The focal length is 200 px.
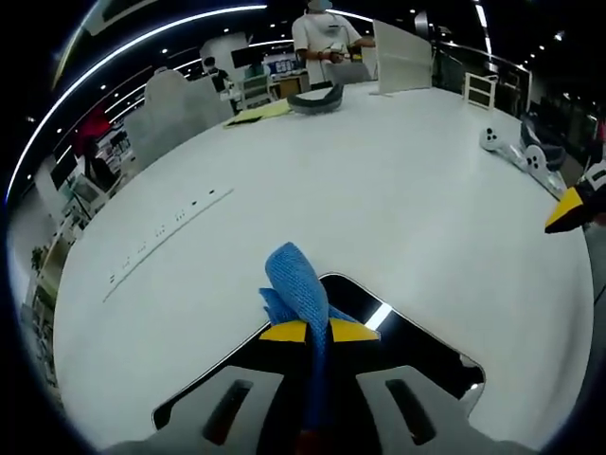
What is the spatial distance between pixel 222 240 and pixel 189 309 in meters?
0.08

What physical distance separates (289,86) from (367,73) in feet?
10.61

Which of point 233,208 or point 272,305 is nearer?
point 272,305

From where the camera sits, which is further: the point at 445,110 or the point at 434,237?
the point at 445,110

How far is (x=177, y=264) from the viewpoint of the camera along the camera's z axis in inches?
7.43

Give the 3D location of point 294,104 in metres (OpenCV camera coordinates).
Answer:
(-0.056, -0.352, 0.472)

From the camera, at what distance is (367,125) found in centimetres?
37.9

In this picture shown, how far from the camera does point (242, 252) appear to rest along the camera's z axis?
0.19 m

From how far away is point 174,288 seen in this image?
0.17 m

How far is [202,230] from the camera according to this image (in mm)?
222

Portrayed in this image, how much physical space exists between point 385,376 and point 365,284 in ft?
0.32

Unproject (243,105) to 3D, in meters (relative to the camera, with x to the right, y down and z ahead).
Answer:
(-0.921, -1.657, 2.126)

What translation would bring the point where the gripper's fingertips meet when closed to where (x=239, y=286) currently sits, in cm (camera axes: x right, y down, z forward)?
(-6.3, -0.3, 3.7)

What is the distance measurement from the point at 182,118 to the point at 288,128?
558 millimetres

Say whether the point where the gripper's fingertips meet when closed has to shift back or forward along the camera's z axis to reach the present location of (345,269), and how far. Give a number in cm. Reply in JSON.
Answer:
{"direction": "forward", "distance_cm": 3.5}

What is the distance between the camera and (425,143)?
0.976ft

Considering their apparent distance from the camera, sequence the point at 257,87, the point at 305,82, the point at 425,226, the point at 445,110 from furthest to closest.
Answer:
the point at 305,82 → the point at 257,87 → the point at 445,110 → the point at 425,226

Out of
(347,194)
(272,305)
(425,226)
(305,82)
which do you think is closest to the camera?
(272,305)

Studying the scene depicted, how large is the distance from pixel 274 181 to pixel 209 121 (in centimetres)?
69.2

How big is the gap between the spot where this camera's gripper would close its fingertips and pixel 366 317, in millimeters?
39

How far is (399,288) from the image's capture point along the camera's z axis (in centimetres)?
13.9

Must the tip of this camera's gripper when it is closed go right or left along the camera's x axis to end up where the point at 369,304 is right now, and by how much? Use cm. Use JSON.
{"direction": "right", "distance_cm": 4.1}

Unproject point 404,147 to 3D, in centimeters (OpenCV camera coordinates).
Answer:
(15.2, -14.3, 29.1)

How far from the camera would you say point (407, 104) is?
515 millimetres

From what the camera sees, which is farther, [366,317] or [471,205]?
[471,205]

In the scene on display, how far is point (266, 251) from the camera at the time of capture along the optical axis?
7.25 inches

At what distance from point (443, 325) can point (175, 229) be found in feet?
1.05
